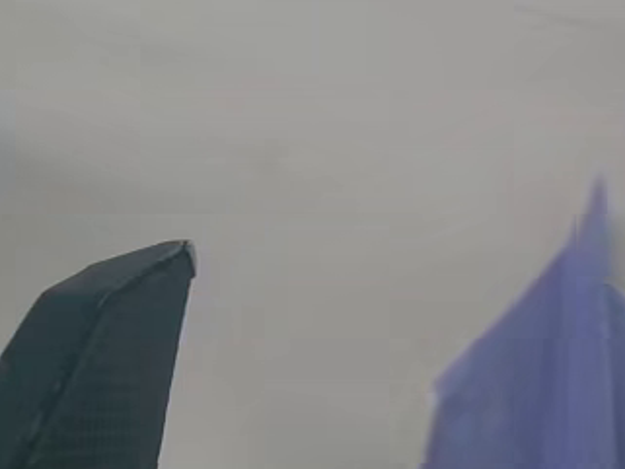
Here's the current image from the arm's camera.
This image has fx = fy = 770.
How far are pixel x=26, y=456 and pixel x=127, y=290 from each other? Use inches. It comes to 0.9 in.
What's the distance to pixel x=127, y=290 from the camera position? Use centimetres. Approximately 8.2 cm.
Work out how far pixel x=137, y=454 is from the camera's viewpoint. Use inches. The depth is 3.2 in.
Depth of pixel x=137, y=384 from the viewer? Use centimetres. Close to 8.3 cm.
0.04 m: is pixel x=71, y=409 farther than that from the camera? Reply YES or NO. YES.
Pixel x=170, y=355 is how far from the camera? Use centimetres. Pixel x=170, y=355 sits about 9.5 cm away.
